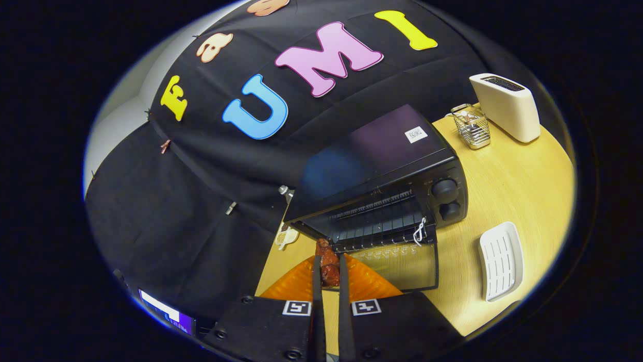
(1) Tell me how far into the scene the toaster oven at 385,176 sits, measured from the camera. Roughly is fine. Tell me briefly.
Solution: Estimated at 209 mm.
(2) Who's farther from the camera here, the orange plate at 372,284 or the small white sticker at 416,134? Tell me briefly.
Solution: I'd go with the small white sticker.
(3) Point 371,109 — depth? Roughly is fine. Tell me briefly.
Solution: About 601 mm.
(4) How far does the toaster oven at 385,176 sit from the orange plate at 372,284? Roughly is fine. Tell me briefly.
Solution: Estimated: 160 mm.
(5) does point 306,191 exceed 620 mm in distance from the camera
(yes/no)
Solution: No
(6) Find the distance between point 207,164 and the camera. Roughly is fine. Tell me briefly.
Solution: That's 925 mm.
